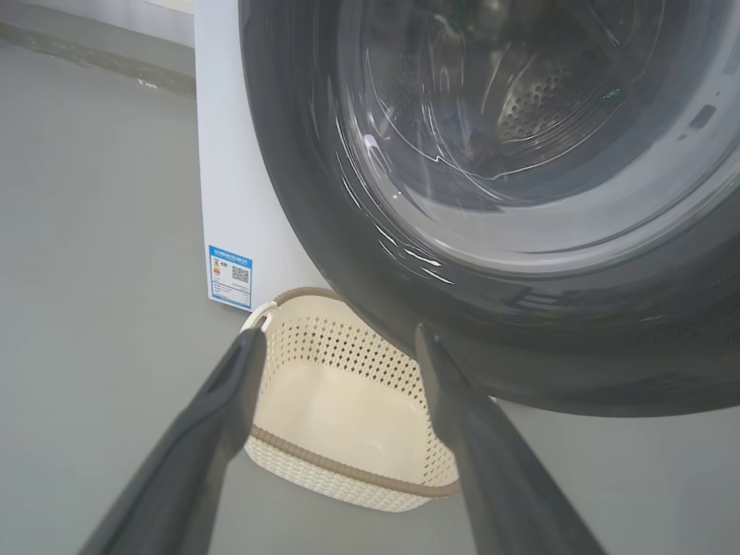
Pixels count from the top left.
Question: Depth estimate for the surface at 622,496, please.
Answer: Approximately 0.537 m

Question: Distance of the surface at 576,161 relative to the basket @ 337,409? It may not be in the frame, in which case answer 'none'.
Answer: Approximately 0.416 m

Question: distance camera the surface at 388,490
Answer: Approximately 0.341 m

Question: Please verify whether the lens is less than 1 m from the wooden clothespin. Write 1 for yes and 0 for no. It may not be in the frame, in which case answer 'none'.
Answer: none

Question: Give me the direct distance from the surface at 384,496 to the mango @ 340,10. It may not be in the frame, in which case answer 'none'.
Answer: none

